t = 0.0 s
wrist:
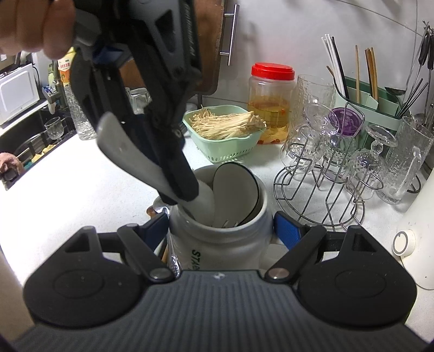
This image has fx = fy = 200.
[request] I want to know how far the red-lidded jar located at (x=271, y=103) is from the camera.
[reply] 383 mm
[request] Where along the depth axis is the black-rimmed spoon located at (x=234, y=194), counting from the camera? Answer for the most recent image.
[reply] 136 mm
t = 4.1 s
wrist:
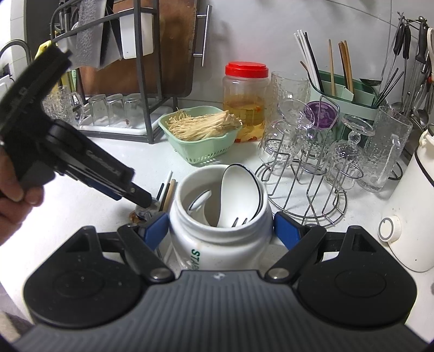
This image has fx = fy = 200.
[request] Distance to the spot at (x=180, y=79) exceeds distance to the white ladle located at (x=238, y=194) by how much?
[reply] 283 mm
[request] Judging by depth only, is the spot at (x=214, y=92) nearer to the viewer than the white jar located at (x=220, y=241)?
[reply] no
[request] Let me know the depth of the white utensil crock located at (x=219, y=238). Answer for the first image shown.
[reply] 103 mm
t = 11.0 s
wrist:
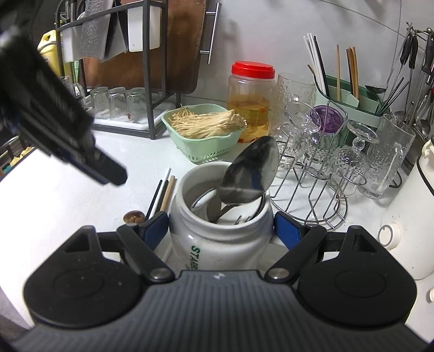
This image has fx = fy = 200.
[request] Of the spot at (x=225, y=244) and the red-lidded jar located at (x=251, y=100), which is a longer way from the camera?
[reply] the red-lidded jar located at (x=251, y=100)
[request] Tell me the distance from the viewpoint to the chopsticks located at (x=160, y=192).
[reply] 304 mm
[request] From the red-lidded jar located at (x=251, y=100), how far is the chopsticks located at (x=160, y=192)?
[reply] 250 mm
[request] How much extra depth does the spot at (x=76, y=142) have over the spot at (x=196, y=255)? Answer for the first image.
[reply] 330 mm
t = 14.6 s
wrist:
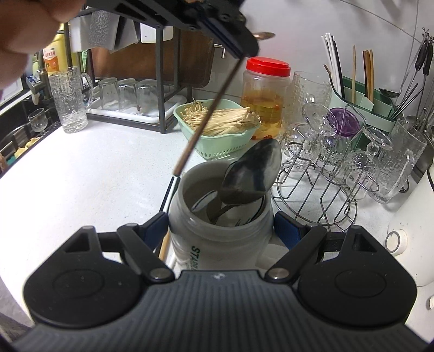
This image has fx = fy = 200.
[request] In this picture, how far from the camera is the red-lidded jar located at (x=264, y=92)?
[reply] 369 mm
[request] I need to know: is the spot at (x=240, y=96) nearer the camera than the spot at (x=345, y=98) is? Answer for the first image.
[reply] no
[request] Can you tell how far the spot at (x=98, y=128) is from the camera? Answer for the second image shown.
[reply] 454 mm
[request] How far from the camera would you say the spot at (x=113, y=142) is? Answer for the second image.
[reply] 433 mm
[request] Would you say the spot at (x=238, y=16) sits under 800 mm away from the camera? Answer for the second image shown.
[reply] yes
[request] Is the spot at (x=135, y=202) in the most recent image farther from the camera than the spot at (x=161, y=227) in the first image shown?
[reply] yes
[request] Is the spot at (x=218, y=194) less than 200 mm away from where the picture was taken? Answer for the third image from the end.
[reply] yes
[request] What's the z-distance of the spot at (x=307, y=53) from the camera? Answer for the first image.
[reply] 370 mm
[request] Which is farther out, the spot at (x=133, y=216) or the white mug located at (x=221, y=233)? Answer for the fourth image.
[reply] the spot at (x=133, y=216)
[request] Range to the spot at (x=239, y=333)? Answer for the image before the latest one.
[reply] 35 mm
